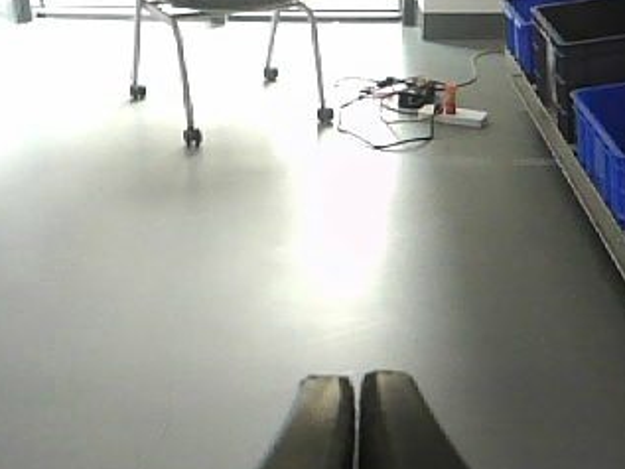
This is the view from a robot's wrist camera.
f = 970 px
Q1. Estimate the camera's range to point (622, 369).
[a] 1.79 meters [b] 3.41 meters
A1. a

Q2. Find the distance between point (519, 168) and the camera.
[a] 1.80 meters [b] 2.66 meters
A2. b

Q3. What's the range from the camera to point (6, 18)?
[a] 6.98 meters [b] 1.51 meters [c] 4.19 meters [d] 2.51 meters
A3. c

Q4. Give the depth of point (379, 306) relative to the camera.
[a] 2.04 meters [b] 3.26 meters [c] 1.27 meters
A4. a

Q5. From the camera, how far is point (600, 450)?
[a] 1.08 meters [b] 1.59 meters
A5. b

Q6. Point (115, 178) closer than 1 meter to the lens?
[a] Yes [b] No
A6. b

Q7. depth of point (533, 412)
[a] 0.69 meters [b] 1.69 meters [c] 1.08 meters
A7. b

